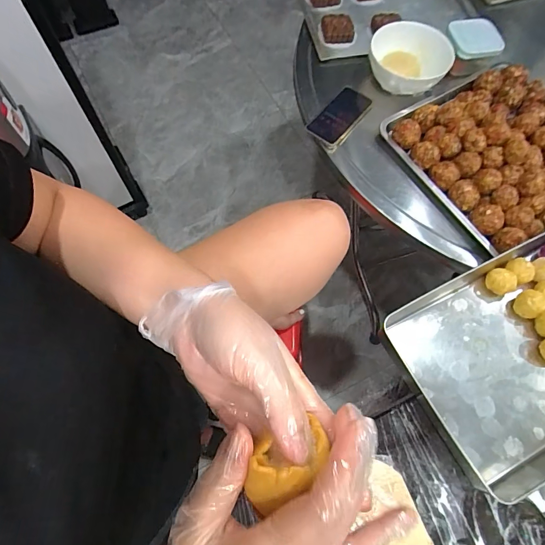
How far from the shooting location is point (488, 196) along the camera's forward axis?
693mm

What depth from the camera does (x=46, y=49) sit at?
0.955 m

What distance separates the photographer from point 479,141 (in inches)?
27.19

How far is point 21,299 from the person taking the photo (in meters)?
0.205

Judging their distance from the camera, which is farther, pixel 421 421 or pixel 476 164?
pixel 476 164

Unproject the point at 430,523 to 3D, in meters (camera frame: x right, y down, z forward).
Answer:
(0.222, 0.353, 0.477)

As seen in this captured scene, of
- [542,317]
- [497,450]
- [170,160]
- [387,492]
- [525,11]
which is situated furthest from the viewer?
[170,160]

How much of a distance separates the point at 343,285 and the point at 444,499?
1.015 meters

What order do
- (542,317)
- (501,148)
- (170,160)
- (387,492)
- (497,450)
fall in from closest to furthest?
(387,492), (497,450), (542,317), (501,148), (170,160)

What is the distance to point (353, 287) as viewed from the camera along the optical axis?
1.492 m

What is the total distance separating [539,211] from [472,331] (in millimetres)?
279

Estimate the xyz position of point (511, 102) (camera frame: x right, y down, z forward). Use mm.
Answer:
(517, -364, 804)

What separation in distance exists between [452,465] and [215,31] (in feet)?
8.197

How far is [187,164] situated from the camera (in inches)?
69.49

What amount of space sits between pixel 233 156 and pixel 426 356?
1.499 meters

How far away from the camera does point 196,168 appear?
68.81 inches

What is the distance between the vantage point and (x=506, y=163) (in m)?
0.686

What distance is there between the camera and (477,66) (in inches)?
35.62

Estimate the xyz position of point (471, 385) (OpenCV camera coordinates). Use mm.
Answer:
(317, 182, 559)

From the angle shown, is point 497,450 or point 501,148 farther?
point 501,148

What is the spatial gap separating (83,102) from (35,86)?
0.193m

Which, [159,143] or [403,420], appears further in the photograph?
[159,143]

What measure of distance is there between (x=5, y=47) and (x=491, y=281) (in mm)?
1179
